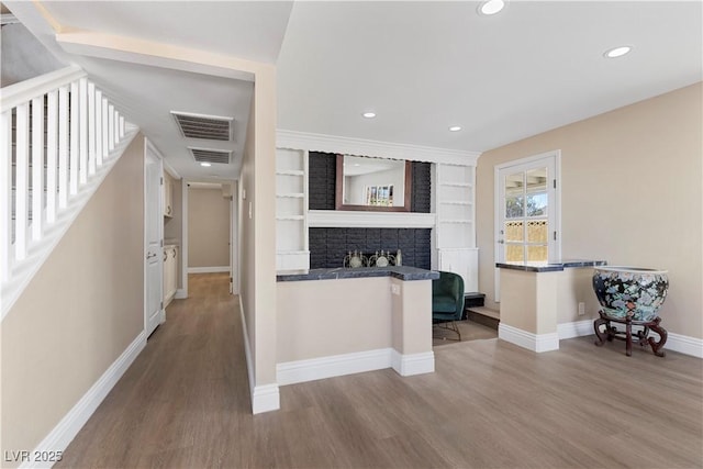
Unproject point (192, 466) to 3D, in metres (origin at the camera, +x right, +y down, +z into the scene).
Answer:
(-0.76, 1.11, 1.53)

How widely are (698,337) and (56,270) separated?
15.4ft

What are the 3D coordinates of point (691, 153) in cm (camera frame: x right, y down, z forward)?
(292, -70, 276)

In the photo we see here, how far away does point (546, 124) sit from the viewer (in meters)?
3.70

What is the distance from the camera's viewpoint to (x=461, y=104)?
3.12 m

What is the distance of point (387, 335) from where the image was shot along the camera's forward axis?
8.72 feet

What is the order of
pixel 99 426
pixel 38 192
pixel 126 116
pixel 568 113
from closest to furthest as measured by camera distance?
pixel 38 192, pixel 99 426, pixel 126 116, pixel 568 113

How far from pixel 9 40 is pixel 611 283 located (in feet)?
16.4

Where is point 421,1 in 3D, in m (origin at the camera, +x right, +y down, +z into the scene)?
(0.37, -1.24, 1.71)

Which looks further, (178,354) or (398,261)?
(398,261)

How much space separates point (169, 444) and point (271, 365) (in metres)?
0.64

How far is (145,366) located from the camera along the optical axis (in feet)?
8.90

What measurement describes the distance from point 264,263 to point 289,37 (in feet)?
4.66

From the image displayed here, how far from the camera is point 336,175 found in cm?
428

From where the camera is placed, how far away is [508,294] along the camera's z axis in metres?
3.39

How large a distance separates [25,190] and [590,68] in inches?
141

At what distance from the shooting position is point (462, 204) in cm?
500

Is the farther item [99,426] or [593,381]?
[593,381]

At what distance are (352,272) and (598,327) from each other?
2574 mm

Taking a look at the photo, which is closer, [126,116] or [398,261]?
[126,116]

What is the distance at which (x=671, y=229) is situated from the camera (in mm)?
2887

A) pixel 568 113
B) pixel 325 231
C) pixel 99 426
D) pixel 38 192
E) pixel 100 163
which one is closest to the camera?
pixel 38 192

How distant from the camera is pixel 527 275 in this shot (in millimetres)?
3158
